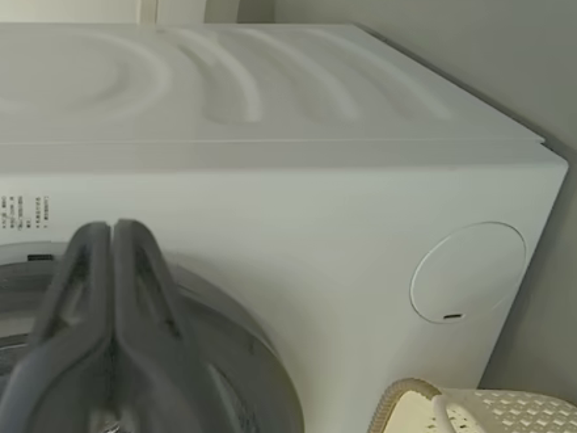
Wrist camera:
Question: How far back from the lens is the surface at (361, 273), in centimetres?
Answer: 58.4 centimetres.

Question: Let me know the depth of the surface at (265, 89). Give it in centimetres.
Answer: It's roughly 61.2 centimetres from the lens.

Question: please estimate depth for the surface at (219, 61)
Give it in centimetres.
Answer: Approximately 66.0 centimetres.

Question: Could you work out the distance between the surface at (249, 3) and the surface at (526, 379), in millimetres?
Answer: It comes to 673 millimetres.

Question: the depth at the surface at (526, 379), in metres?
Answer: Somewhere near 0.688 metres.

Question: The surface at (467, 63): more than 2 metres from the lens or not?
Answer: No

